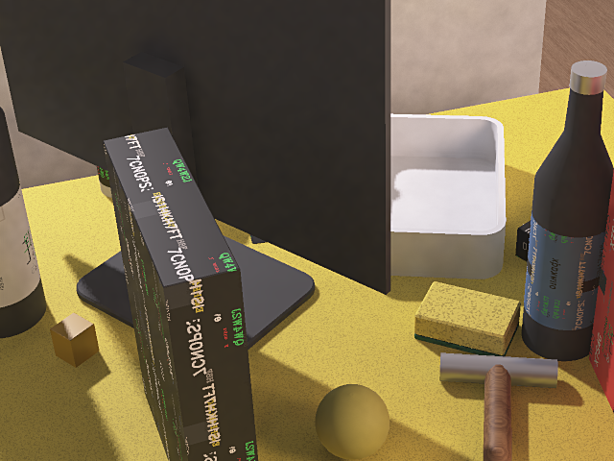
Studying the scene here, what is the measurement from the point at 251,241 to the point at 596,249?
1.363ft

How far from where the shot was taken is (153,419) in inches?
43.80

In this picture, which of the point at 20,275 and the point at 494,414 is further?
the point at 20,275

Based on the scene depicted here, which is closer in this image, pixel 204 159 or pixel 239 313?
pixel 239 313

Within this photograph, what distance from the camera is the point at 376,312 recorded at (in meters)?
1.225

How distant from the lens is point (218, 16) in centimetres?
102.5

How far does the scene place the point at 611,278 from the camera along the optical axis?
41.73 inches

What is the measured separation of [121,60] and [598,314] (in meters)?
0.517

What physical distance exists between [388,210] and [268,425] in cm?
24.1

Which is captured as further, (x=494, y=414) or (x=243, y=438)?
(x=494, y=414)

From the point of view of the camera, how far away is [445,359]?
1.124 m

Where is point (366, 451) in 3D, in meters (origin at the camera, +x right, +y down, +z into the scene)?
(0.052, 0.193, 1.031)

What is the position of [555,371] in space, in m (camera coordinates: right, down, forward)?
(0.234, 0.132, 1.108)

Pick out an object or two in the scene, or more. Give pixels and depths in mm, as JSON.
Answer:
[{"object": "bin", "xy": [447, 195], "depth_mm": 1389}, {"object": "monitor", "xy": [235, 119], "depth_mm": 1079}]

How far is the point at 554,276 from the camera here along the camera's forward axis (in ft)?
3.603

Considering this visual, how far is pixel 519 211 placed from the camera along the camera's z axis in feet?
4.466

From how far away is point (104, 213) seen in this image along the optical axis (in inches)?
54.85

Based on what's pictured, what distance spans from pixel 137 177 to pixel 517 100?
77.5cm
